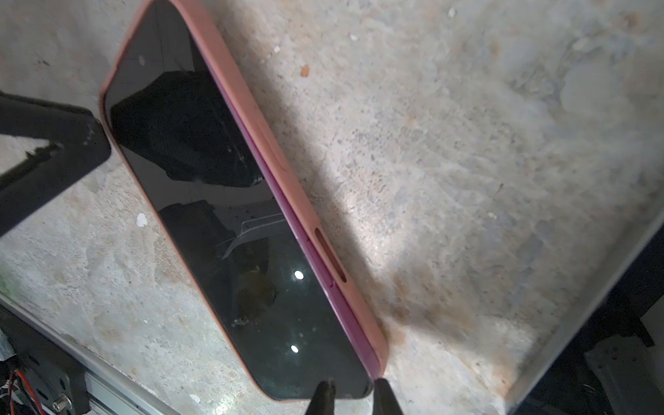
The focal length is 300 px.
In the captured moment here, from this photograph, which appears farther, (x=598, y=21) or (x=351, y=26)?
(x=351, y=26)

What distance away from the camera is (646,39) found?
66mm

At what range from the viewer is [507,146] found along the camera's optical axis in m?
0.083

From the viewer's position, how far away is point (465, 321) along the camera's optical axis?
0.331 ft

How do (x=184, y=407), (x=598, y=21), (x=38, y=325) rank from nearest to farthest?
(x=598, y=21)
(x=184, y=407)
(x=38, y=325)

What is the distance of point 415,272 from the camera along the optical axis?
10.4 cm

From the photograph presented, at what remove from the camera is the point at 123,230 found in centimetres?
17.1

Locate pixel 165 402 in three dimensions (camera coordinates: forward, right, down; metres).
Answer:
(0.205, -0.114, 0.126)

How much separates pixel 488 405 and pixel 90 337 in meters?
0.263

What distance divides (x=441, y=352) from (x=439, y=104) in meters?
0.082

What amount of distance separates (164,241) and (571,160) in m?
0.173

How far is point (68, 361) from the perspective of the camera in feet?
0.777

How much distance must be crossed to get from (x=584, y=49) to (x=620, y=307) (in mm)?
62

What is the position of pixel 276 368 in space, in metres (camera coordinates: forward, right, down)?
(0.133, -0.025, 0.069)

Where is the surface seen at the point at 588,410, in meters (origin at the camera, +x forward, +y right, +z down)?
(0.084, 0.079, 0.058)

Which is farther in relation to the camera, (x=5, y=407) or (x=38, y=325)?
(x=5, y=407)

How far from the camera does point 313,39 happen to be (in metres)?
0.100

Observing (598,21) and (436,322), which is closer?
(598,21)

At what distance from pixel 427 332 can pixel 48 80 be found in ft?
0.695

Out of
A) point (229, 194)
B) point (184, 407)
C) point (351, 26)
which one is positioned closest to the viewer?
point (351, 26)

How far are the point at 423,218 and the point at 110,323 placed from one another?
22.1 cm

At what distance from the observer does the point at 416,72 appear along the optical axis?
8.9cm

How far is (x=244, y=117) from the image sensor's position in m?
0.102
